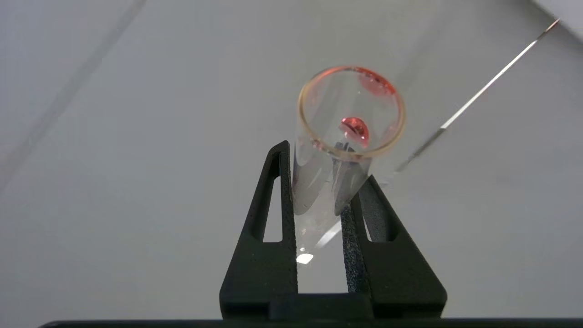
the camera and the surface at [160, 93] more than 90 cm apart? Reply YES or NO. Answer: NO
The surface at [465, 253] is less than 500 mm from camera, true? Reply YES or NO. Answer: YES
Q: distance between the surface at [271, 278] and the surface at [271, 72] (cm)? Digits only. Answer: 33.5
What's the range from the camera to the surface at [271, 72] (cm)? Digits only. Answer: 37.5
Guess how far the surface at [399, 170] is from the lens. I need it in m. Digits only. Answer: 0.349
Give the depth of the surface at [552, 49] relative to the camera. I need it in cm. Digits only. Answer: 31.3
